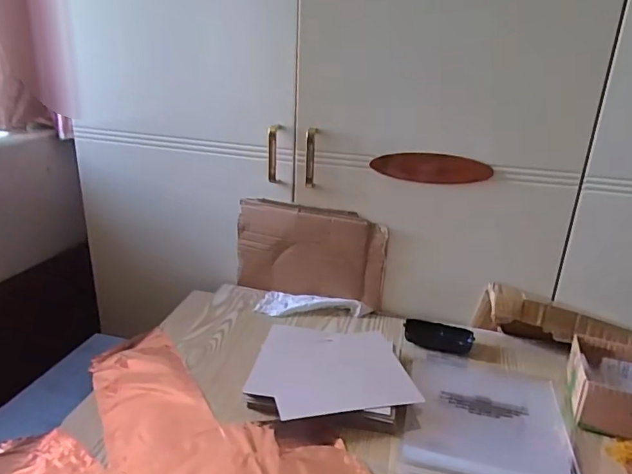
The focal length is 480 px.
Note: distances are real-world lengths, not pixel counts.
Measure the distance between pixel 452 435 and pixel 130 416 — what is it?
41.2 centimetres

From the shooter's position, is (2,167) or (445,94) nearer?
(445,94)

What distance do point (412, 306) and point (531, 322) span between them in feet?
0.67

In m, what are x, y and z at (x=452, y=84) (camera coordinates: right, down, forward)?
(0.214, -0.239, 0.755)

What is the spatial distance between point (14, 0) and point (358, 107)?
3.226ft

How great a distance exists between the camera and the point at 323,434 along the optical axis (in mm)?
604

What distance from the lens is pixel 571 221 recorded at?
790 mm

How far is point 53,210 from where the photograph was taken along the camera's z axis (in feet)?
3.86

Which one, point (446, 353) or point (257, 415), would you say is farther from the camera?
point (446, 353)

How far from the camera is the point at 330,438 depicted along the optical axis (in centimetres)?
60.1

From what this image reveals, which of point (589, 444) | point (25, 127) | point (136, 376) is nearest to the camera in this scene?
point (589, 444)

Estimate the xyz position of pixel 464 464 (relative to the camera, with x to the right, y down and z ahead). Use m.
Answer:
(0.178, 0.271, 0.575)

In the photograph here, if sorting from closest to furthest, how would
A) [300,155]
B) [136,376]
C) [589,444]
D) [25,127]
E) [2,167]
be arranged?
[589,444], [136,376], [300,155], [2,167], [25,127]

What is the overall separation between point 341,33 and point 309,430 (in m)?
0.59

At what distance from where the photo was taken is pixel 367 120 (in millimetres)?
805

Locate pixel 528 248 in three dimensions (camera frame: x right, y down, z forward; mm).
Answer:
(363, 20, 821)

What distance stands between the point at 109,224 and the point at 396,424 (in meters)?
0.83

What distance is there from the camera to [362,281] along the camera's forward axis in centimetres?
90.2

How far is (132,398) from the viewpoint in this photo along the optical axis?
2.116 feet

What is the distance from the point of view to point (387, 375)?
671mm

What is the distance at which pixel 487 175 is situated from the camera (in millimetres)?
789

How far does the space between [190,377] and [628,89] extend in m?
0.90

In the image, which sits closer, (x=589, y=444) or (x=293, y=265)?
(x=589, y=444)
